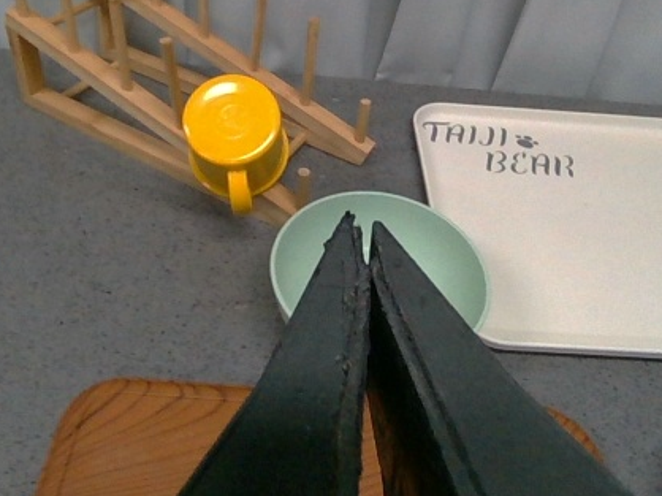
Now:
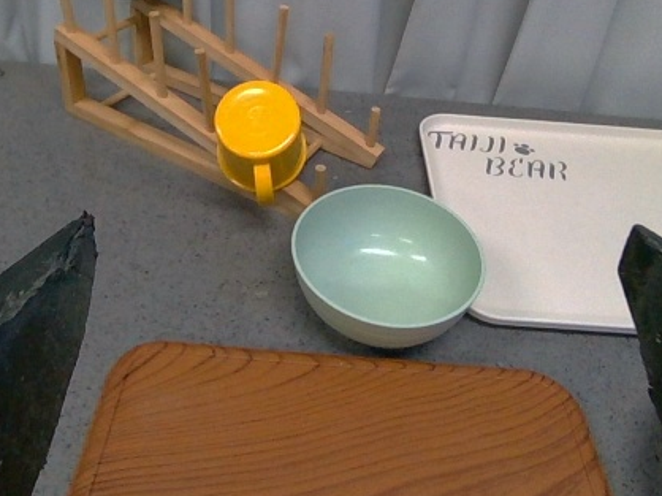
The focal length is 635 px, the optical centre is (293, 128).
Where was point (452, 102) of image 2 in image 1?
[448, 88]
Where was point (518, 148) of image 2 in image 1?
[521, 140]
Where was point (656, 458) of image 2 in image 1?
out of view
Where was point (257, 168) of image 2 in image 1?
[231, 175]
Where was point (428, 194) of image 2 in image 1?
[423, 197]
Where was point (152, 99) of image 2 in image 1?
[115, 91]
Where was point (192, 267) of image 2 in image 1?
[160, 285]
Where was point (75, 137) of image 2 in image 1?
[33, 132]
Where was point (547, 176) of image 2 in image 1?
[552, 173]
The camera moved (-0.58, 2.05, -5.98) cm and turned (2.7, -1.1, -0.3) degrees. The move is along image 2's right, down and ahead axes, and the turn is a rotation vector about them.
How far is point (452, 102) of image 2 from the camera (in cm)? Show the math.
Same point in image 1: (448, 88)
Lens distortion: small
Without the rotation = (448, 88) rotated by (-2.7, 1.1, 0.3) degrees = (461, 119)
Disparity in y = 119 - 102 = 17 px
Pixels from centre = 119 - 128 = -9 px
Depth = (focal length × move down - pixels from centre × move ahead) / disparity = (635 × 2.05 - (-9) × (-5.98)) / 17 = (1301.75 - 53.82) / 17 = 1247.93 / 17 = 73.4 cm
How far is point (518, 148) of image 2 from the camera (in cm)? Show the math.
Same point in image 1: (521, 140)
Lens distortion: small
Without the rotation = (521, 140) rotated by (-2.7, 1.1, 0.3) degrees = (535, 171)
Disparity in y = 171 - 148 = 23 px
Pixels from centre = 171 - 128 = 43 px
Depth = (focal length × move down - pixels from centre × move ahead) / disparity = (635 × 2.05 - 43 × (-5.98)) / 23 = (1301.75 - (-257.14)) / 23 = 1558.89 / 23 = 67.8 cm
